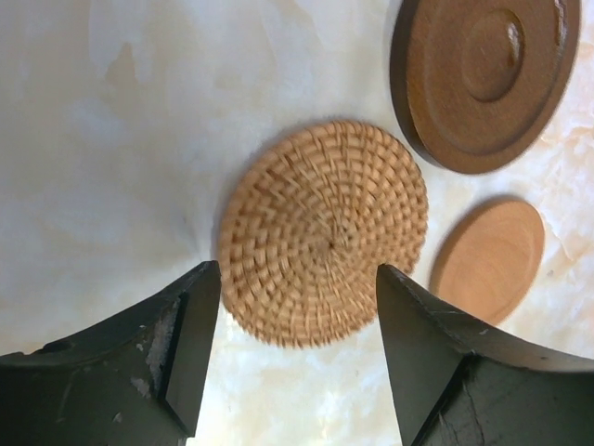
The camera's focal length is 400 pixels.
In this picture, how far from the camera is pixel (411, 115)? -> Measured from the camera, pixel (411, 115) is 6.7 inches away.
Find which of pixel (565, 279) and pixel (248, 308) lies farther from the camera. -> From the camera's viewpoint, the farther of pixel (565, 279) and pixel (248, 308) is pixel (565, 279).
How big is the depth gap between pixel (240, 376) and pixel (164, 95)? -> In this image, pixel (240, 376) is behind pixel (164, 95) by roughly 2.1 inches.
Depth difference? pixel (552, 187) vs. pixel (390, 183). -> How much farther pixel (552, 187) is than pixel (390, 183) from the camera: 2.6 inches.
dist pixel (565, 279) to pixel (164, 95)? -> The straight-line distance between pixel (565, 279) and pixel (164, 95) is 12.0 inches.
